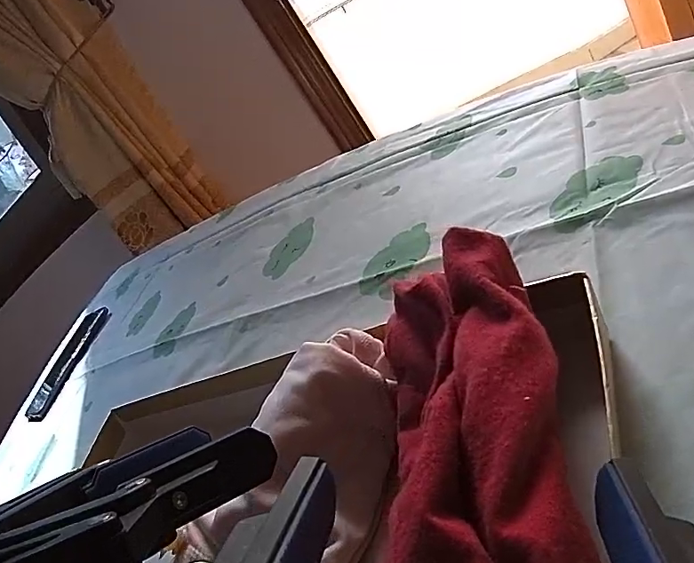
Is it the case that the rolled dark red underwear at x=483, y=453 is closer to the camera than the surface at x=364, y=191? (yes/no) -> yes
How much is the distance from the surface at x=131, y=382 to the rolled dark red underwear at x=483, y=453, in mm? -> 376mm
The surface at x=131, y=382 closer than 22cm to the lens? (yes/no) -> no
